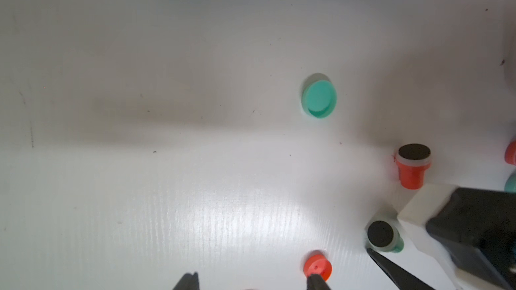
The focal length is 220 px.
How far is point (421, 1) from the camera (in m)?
0.179
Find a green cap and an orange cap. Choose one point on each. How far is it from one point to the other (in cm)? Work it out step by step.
Green cap: pixel (318, 94), depth ~ 17.2 cm
Orange cap: pixel (316, 265), depth ~ 21.2 cm
Offset in the image plane ~ 14.2 cm
Depth offset = 21.2 - 17.2 = 4.0 cm
Total distance = sqrt(offset in the image plane**2 + depth offset**2) = sqrt(14.2**2 + 4.0**2) = 14.8 cm
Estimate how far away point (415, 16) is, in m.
0.181
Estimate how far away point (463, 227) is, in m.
0.110
